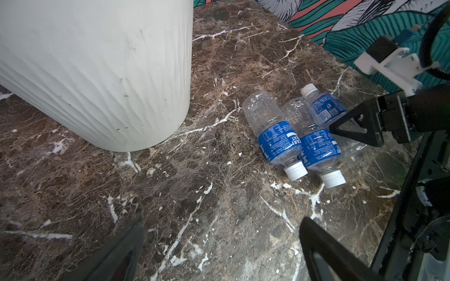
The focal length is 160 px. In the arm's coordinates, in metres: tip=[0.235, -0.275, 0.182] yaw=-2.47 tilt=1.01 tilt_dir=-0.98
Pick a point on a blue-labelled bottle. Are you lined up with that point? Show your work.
Blue-labelled bottle: at (280, 144)
Where the gripper would land if lowered vertically: (204, 233)
Offset right in the image ≈ 0.116 m
Offset up in the image ≈ 0.115 m
Image right, in the arm's axes = (cos(yaw), sin(yaw)) = (cos(-2.47), sin(-2.47)) = (-0.783, -0.622)
Image up, in the arm's axes = (-sin(yaw), cos(yaw)) = (0.622, -0.783)
Move = offset right × image right + offset up × image up = 0.116 × (-0.783, -0.622) + 0.115 × (0.622, -0.783) = (-0.019, -0.162) m
New position = tip + move = (0.235, -0.275) + (-0.019, -0.162) = (0.216, -0.437) m
Distance to move = √((-0.019)² + (-0.162)²) = 0.163 m
Lined up (within 0.02 m)? 0.163 ≥ 0.02, so no
